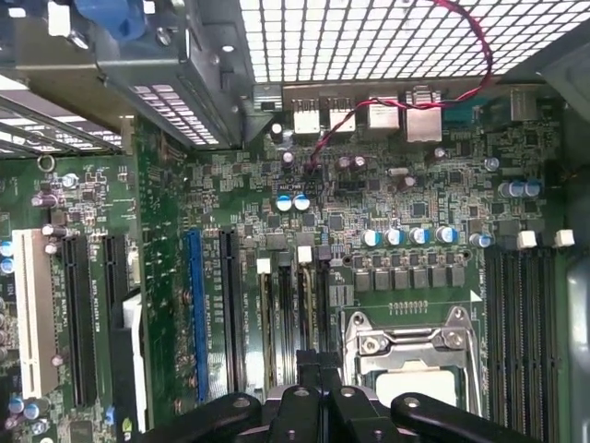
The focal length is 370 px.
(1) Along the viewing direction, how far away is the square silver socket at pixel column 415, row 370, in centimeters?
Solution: It's about 19.6 centimeters away.
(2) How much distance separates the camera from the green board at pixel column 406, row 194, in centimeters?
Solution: 19.9 centimeters.
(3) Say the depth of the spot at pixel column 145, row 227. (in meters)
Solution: The spot at pixel column 145, row 227 sits about 0.130 meters away.
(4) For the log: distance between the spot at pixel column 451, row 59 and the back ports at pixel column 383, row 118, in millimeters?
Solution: Best guess: 37 millimeters.
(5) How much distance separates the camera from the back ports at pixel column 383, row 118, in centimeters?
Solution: Around 17.0 centimeters.
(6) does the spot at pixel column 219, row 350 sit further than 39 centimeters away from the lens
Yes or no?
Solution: no
